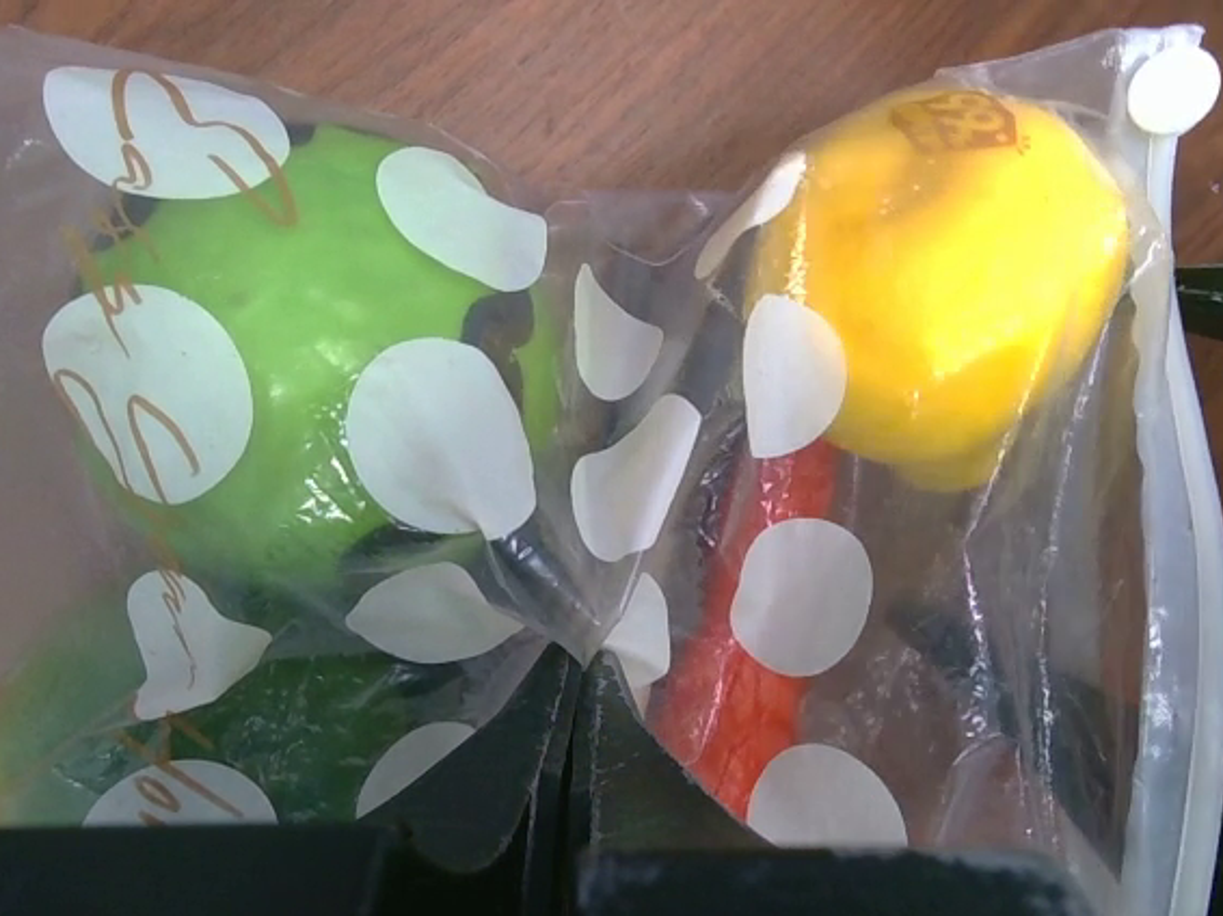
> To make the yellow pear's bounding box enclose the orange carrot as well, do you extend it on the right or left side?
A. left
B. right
A
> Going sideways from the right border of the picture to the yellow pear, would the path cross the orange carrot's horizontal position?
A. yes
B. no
B
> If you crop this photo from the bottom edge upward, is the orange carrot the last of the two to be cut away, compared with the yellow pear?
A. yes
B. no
B
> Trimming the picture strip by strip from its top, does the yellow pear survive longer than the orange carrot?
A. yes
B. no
B
